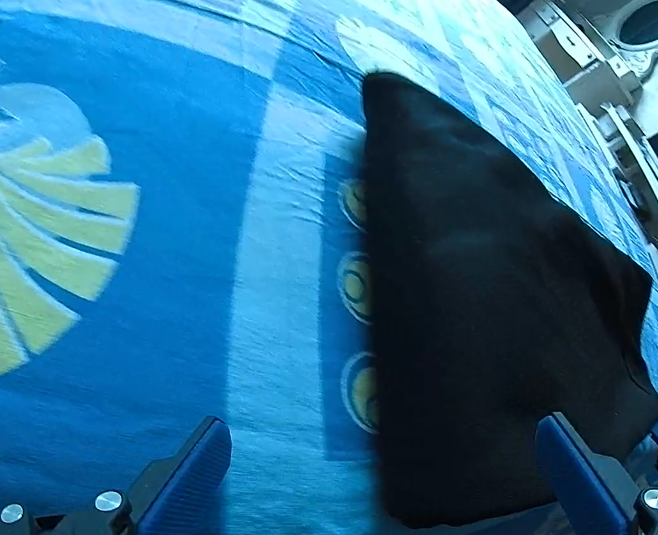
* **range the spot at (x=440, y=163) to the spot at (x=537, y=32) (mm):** 2987
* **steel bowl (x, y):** not in view
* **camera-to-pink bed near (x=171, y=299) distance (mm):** not in this picture
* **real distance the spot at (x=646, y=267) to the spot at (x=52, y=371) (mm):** 908
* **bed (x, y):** (x=141, y=254)
